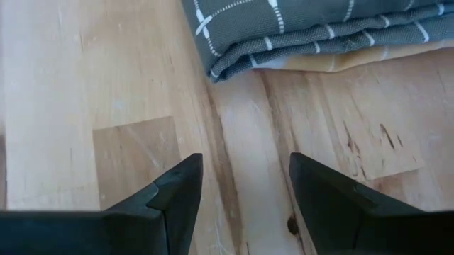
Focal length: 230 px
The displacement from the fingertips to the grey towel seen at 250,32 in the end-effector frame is 0 cm to the right, 6 cm up and 1 cm forward.
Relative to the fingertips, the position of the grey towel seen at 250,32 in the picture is higher.
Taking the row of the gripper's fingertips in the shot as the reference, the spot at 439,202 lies below it.
